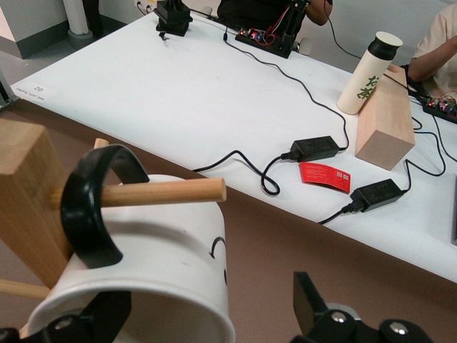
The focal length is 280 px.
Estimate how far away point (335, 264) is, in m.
0.474
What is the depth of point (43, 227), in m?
0.121
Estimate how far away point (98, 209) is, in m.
0.113
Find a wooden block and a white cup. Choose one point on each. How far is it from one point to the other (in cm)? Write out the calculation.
Wooden block: at (386, 139), depth: about 62.1 cm
White cup: at (172, 264), depth: about 12.3 cm
Offset in the image plane: about 39.6 cm
Depth offset = 62.1 - 12.3 = 49.8 cm
Distance = sqrt(offset in the image plane^2 + depth offset^2) = sqrt(39.6^2 + 49.8^2) = 63.6 cm
